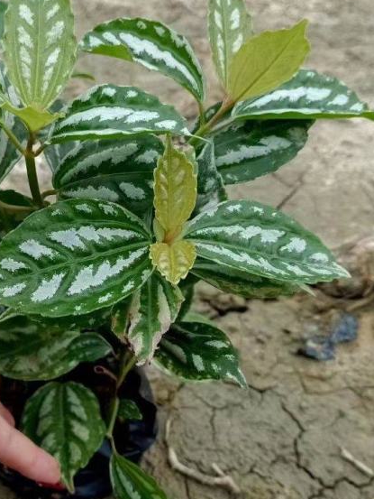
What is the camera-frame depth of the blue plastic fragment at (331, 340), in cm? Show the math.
Edge pixels: (305, 358), (355, 316)
Physical span parallel to the image plane ≈ 4.8 cm
Span in pixels = √((355 - 305)² + (358 - 316)²) = 65 px
Focal length ≈ 680 px
Depth = focal length × physical span / span in pixels = 680 × 4.8 / 65 = 50.2 cm
